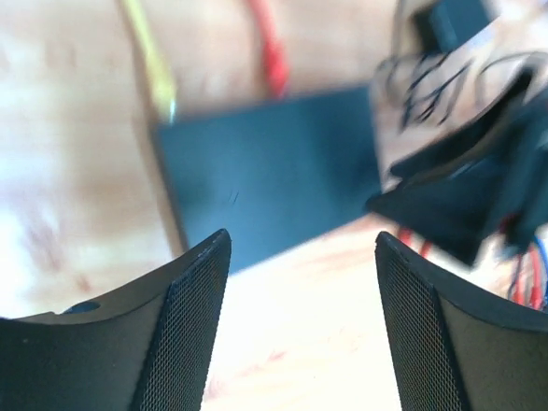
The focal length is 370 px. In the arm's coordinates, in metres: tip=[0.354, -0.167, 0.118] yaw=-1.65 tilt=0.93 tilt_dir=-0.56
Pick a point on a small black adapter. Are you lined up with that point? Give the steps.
Small black adapter: at (449, 22)
Spot straight below the gripper: (229, 214)
Offset right in the picture ≈ 0.188 m
Offset up in the picture ≈ 0.149 m
Picture right, in the arm's axes = (cos(yaw), sin(yaw)) = (cos(-1.65), sin(-1.65)) = (-0.079, -0.997)
Picture up, in the arm's axes = (-sin(yaw), cos(yaw)) = (0.997, -0.079)
Move = offset right × picture right + offset up × picture up = 0.188 × (-0.079, -0.997) + 0.149 × (0.997, -0.079) = (0.134, -0.199) m
New position = tip + move = (0.354, -0.167) + (0.134, -0.199) = (0.488, -0.366) m
Length of the move = √(0.134² + (-0.199)²) = 0.240 m
Lined up (within 0.02 m)? 0.240 ≥ 0.02, so no
